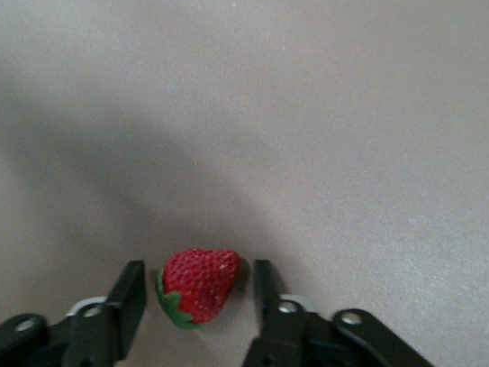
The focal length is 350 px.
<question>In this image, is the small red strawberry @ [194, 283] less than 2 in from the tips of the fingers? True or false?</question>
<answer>true</answer>
